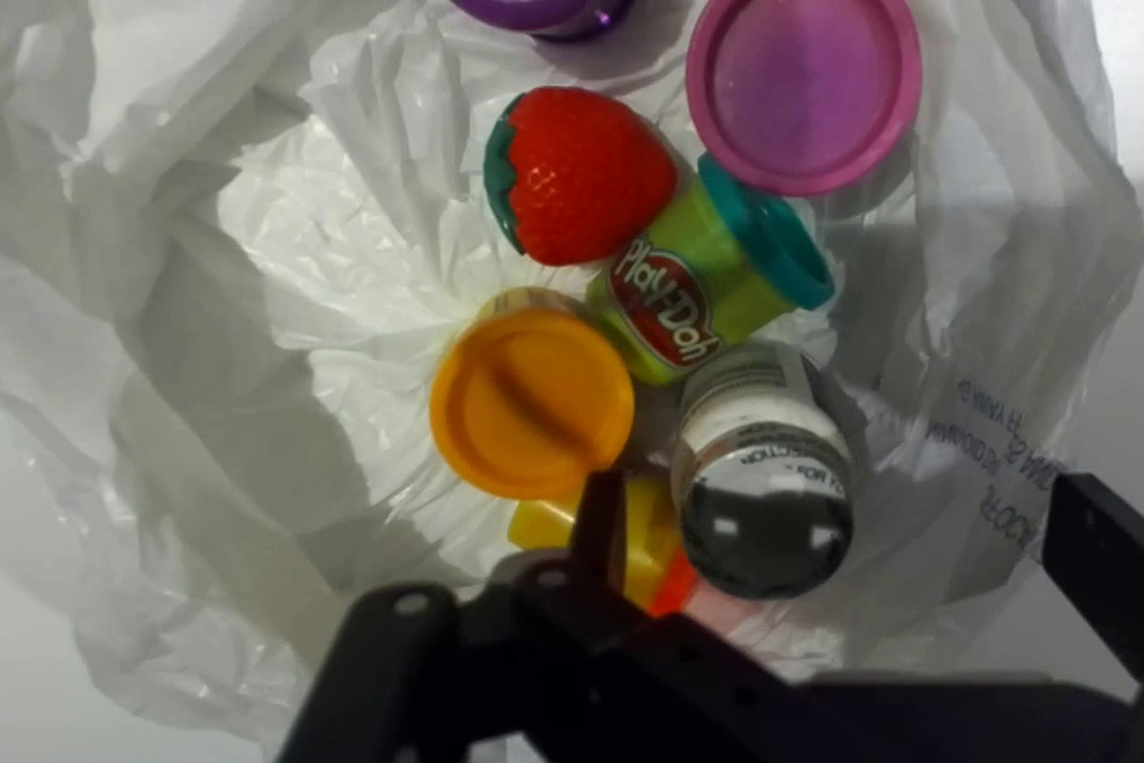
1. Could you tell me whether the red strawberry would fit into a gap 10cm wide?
Yes.
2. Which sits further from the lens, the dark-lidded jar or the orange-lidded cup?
The orange-lidded cup.
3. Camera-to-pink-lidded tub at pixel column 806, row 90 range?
~17.6cm.
